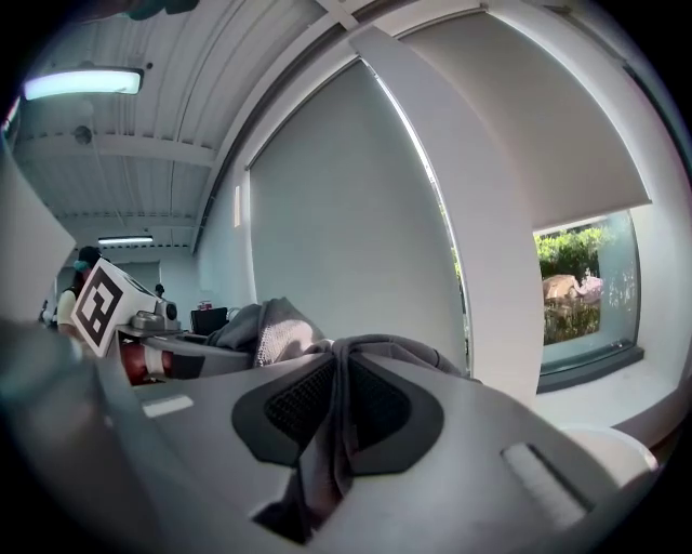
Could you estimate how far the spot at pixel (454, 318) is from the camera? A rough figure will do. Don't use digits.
Twenty-one inches.

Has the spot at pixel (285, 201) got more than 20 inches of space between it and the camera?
Yes.

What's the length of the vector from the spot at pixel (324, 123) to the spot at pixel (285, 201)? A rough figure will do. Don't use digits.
Twenty-three inches.

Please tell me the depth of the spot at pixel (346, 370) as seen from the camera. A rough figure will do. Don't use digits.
Four inches.

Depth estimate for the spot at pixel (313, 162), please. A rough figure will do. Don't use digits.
Thirty-five inches.

